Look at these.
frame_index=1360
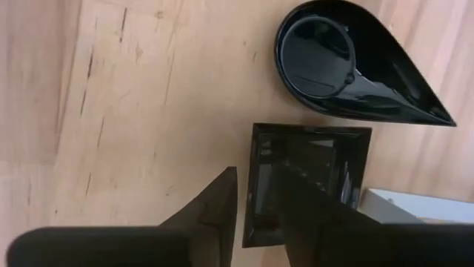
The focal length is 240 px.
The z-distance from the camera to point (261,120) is 0.125 meters.
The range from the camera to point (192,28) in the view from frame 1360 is 0.109 meters.
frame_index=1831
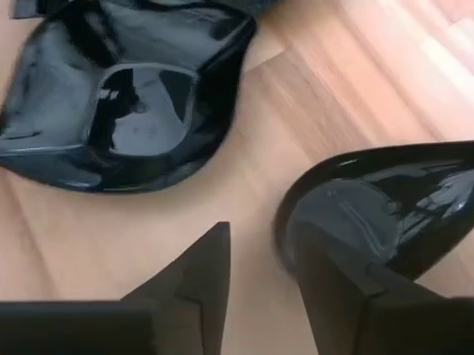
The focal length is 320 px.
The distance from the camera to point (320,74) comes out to 0.144 meters.
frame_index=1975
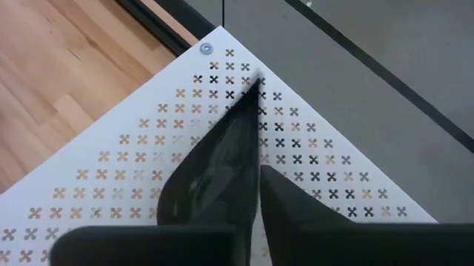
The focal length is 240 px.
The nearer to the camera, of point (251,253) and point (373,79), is point (251,253).
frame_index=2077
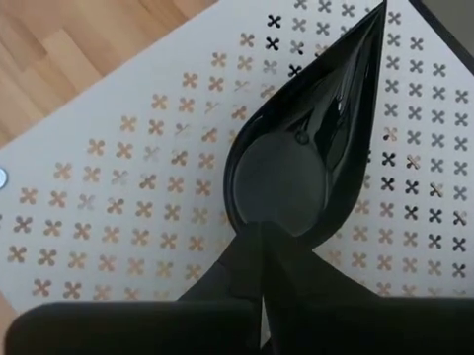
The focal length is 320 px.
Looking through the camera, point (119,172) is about 0.129 meters away.
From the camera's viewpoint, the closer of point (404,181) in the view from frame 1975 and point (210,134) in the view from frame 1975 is point (210,134) in the view from frame 1975.
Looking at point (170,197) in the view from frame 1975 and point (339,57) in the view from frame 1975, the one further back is point (339,57) in the view from frame 1975.
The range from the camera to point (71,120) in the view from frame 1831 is 0.131 meters.
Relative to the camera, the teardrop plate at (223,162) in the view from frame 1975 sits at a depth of 0.141 meters.
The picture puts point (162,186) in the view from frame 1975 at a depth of 0.150 meters.
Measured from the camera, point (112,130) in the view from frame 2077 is 0.131 meters away.
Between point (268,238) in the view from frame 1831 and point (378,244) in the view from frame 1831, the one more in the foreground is point (378,244) in the view from frame 1831.
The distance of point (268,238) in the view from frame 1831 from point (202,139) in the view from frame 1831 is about 0.048 meters.
